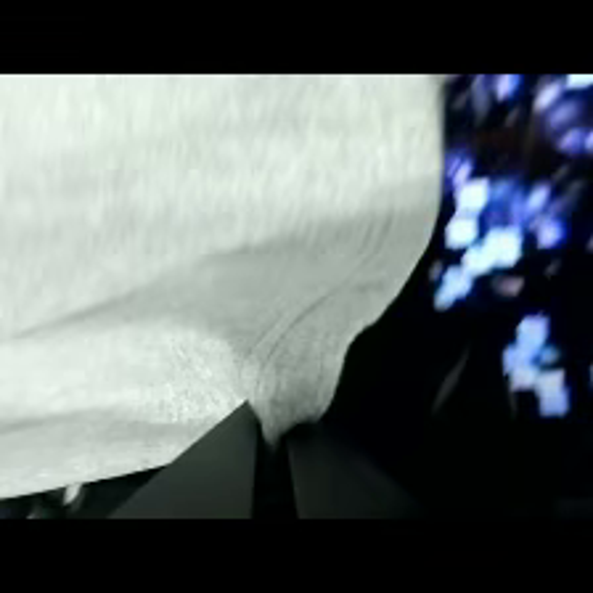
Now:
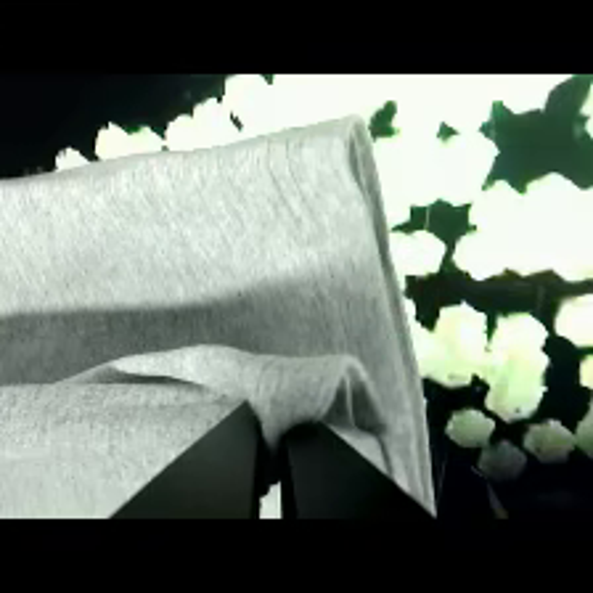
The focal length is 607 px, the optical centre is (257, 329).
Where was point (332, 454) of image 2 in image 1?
on the gripper
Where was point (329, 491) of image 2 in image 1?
on the gripper
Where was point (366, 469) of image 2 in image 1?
on the gripper
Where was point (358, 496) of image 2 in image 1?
on the gripper
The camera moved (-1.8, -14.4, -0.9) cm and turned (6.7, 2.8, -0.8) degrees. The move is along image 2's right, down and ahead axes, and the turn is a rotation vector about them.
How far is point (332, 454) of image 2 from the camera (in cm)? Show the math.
Match in image 1: it moves with the camera, so can't triangulate
Depth by eye ≈ 14.8 cm
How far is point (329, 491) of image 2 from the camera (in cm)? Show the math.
Match in image 1: it moves with the camera, so can't triangulate
Depth by eye ≈ 13.0 cm
